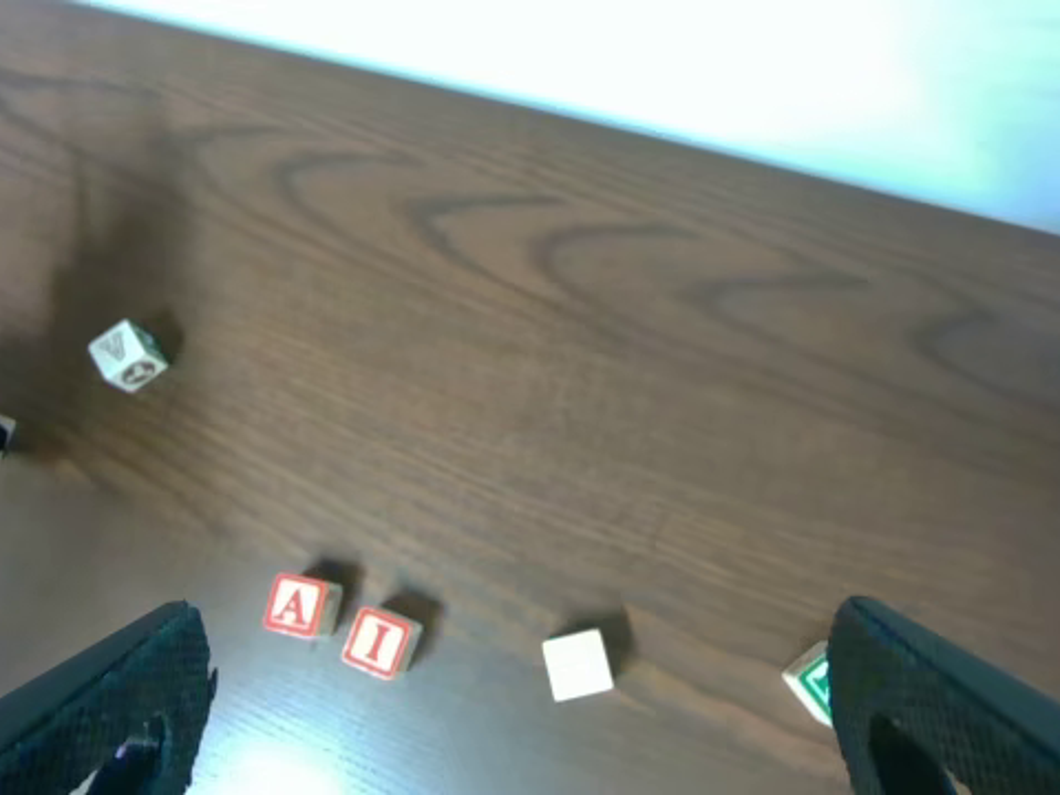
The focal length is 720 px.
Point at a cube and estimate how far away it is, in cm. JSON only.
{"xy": [385, 632], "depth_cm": 38.5}
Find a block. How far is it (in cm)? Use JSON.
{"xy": [575, 654], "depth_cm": 37.1}
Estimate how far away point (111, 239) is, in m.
0.520
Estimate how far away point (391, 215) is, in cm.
49.8
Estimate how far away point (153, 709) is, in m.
0.084
